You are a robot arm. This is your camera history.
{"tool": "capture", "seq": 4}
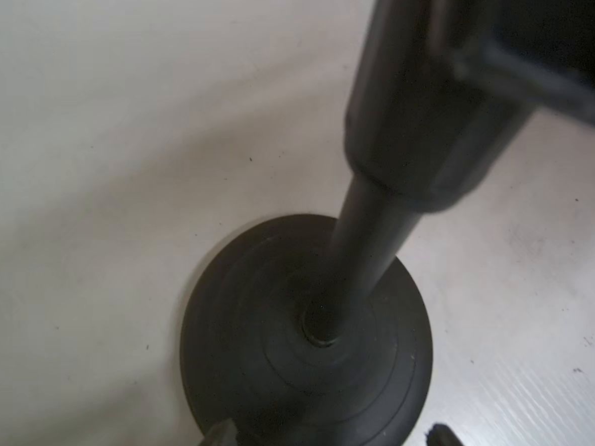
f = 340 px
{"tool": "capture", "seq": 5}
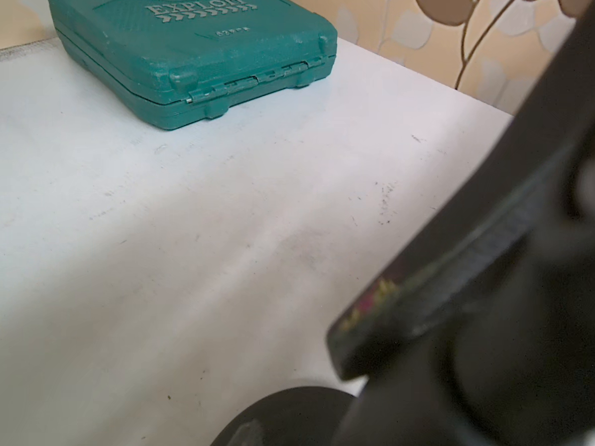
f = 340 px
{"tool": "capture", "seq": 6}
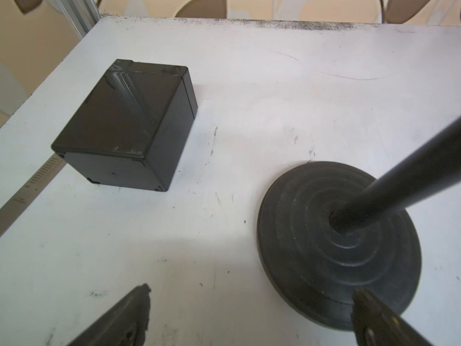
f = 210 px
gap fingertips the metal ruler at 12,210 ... 20.8 centimeters.
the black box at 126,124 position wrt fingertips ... 9.4 centimeters left; 5.4 centimeters up; 9.3 centimeters forward.
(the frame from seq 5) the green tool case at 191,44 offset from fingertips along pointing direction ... 28.1 centimeters.
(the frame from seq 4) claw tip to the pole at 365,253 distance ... 5.3 centimeters.
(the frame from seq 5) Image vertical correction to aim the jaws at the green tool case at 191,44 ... Up.
